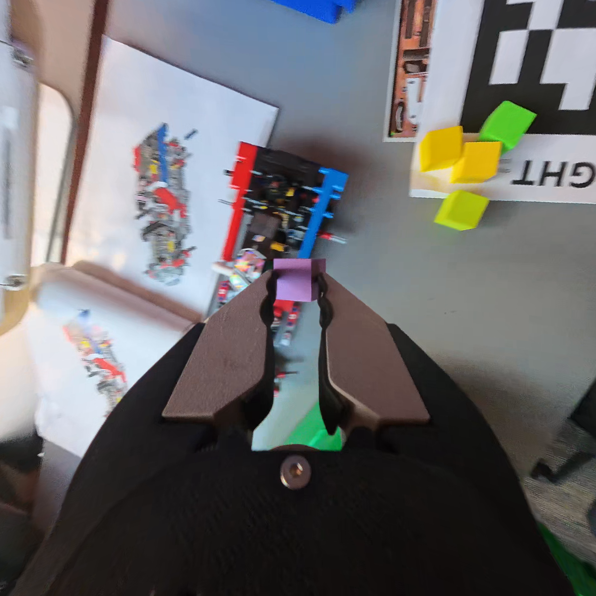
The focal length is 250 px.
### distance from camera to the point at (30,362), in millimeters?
361 mm, roughly.

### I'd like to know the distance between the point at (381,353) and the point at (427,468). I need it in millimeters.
roughly 33 mm

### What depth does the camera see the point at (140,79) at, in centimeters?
About 26.0 cm.

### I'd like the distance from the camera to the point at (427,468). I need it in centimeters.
5.4 cm.

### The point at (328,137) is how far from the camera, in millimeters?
Its depth is about 243 mm.

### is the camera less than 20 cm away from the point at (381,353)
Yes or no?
yes

